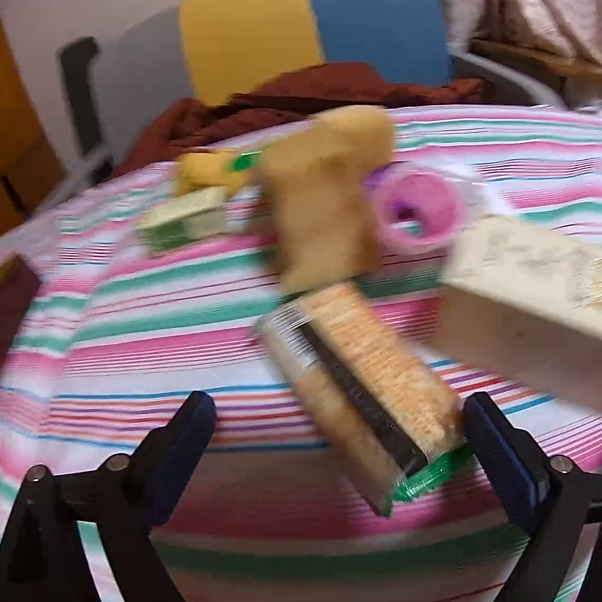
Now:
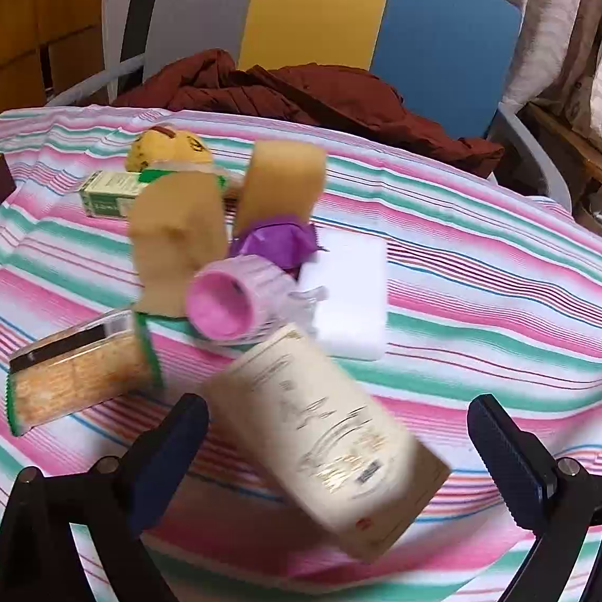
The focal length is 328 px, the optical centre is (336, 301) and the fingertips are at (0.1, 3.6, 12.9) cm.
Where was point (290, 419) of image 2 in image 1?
[539, 272]
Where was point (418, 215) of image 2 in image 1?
[464, 144]
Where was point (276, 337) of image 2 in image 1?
[474, 222]
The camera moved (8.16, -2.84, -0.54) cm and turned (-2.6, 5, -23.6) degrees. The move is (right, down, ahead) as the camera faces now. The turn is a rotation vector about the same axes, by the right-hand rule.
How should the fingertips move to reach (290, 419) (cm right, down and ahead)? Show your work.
Same point in image 1: (539, 272)
Lens distortion: too large to triangulate
Estimated depth ~ 11.5 cm
Right of the camera ~ -1.7 cm
Down from the camera ~ 4.4 cm
Offset = (right, down, depth) - fingertips = (-1.7, 4.4, 11.5) - (0.1, 3.6, 12.9) = (-1.8, 0.8, -1.4) cm
Between the fingers? yes
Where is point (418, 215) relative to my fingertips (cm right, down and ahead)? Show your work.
Same point in image 1: (464, 144)
Lens distortion: too large to triangulate
Estimated depth ~ 28.8 cm
Right of the camera ~ 7.6 cm
Down from the camera ~ -7.9 cm
Offset = (right, down, depth) - fingertips = (7.6, -7.9, 28.8) - (0.1, 3.6, 12.9) = (7.5, -11.5, 15.9) cm
Between the fingers? no
